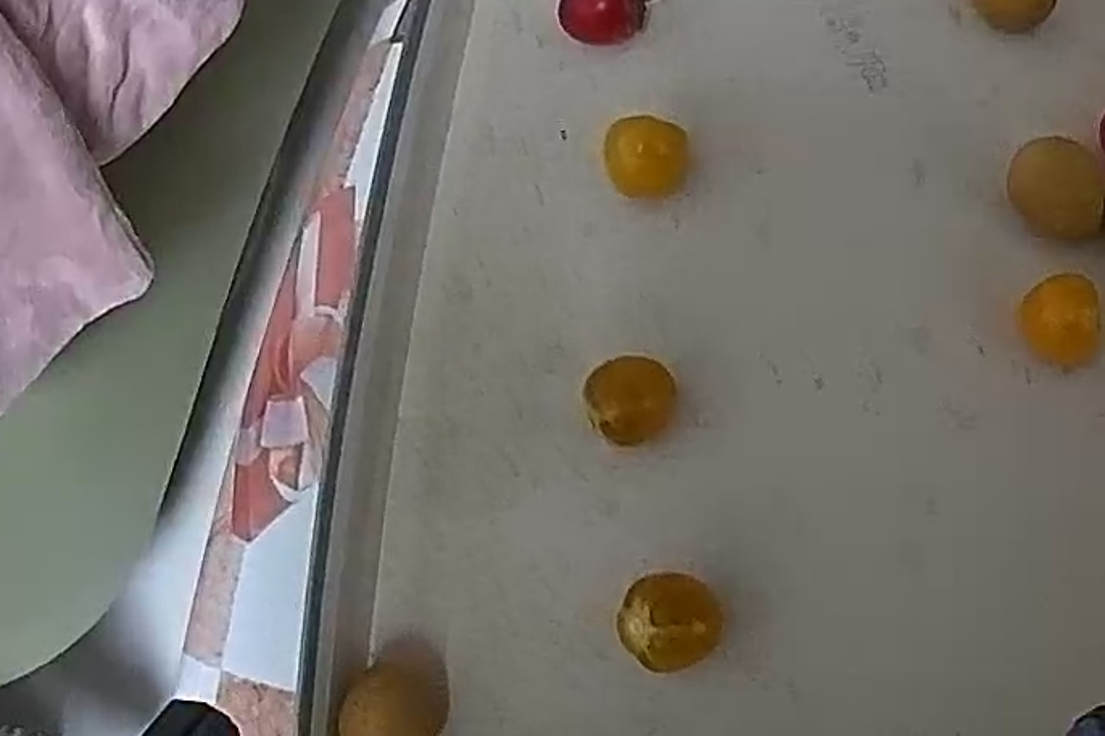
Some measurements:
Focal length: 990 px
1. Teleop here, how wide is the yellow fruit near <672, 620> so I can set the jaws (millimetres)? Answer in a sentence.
The real-world width of the yellow fruit near <672, 620> is close to 24 millimetres.
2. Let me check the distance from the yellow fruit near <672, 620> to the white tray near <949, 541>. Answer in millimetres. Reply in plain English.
Straight-line distance, the yellow fruit near <672, 620> to the white tray near <949, 541>: 71 millimetres.
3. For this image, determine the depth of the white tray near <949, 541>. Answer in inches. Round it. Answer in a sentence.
From where the picture was taken, the white tray near <949, 541> is about 9 inches away.
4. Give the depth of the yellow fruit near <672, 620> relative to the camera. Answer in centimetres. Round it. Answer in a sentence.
The distance between the lens and the yellow fruit near <672, 620> is 22 centimetres.
